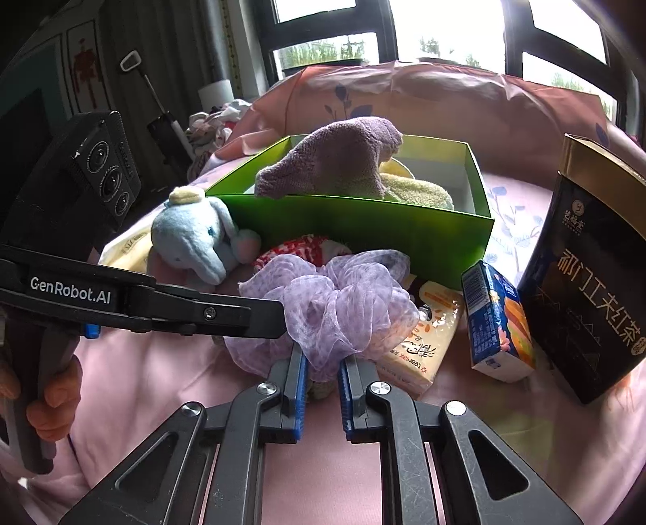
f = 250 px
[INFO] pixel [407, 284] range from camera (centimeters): 16.7
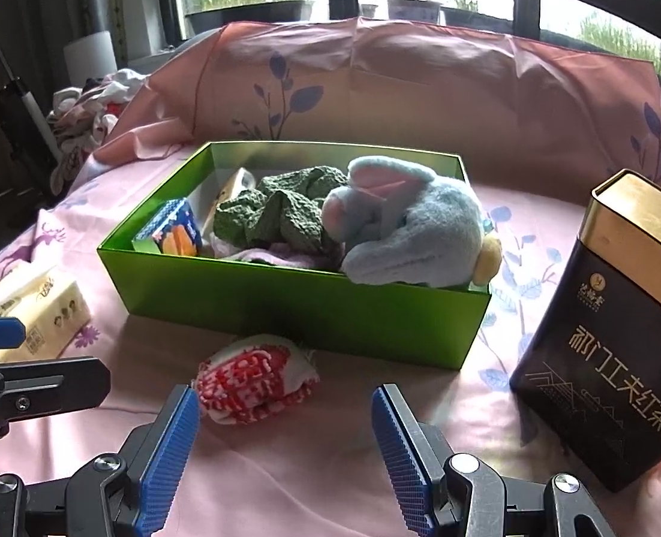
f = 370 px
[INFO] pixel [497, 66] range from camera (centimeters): 44.1
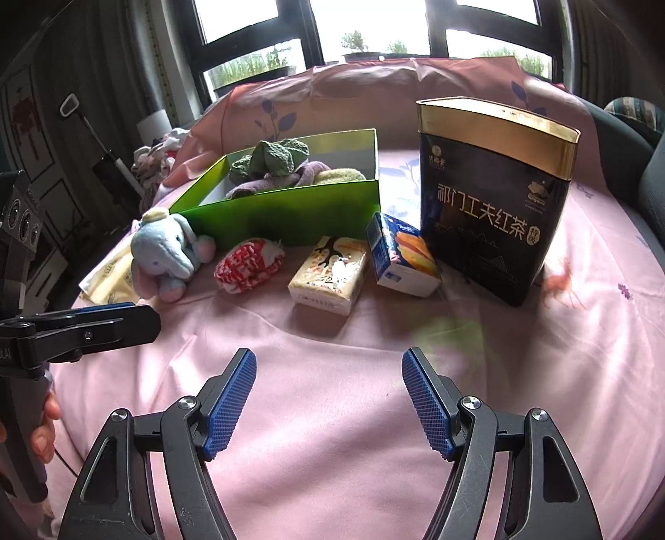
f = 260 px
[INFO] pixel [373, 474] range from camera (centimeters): 11.7
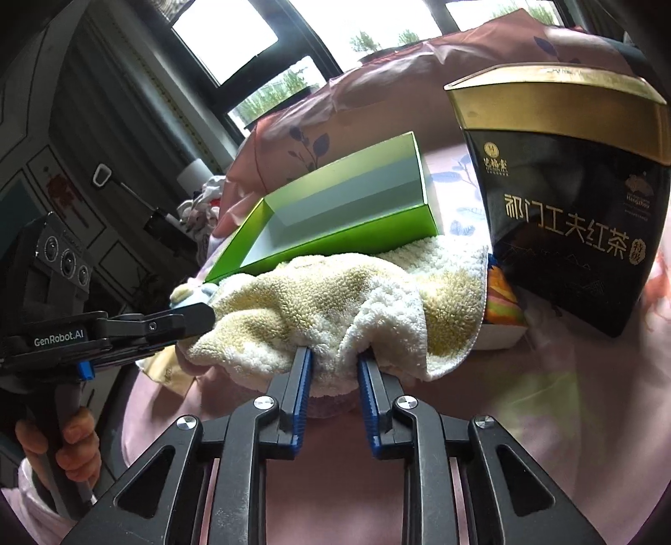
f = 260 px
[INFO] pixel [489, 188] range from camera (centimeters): 12.6
